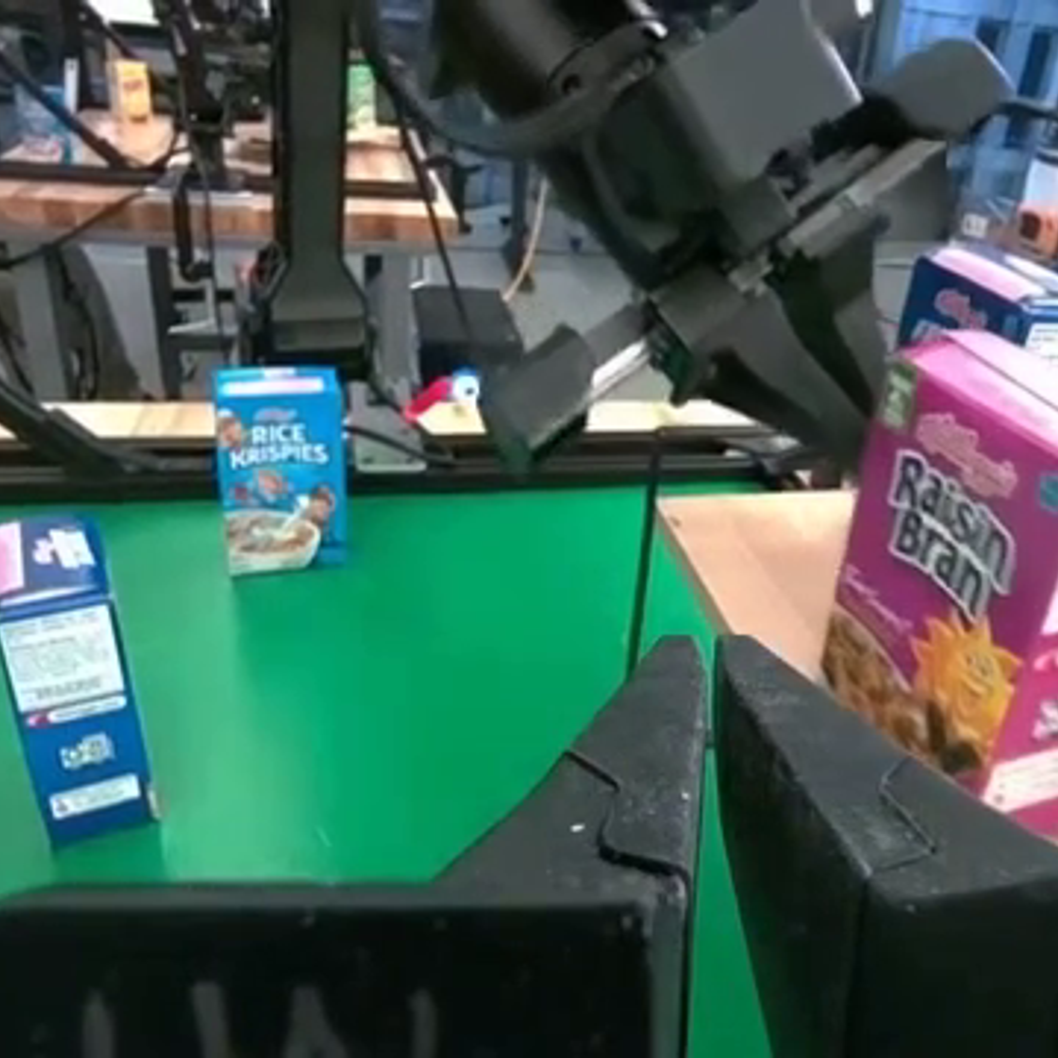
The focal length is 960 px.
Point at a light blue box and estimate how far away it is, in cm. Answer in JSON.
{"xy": [48, 577], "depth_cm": 37.0}
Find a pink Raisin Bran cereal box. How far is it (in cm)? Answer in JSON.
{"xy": [1030, 501], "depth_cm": 18.5}
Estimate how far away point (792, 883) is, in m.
0.074
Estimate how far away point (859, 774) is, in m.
0.072
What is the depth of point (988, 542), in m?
0.196
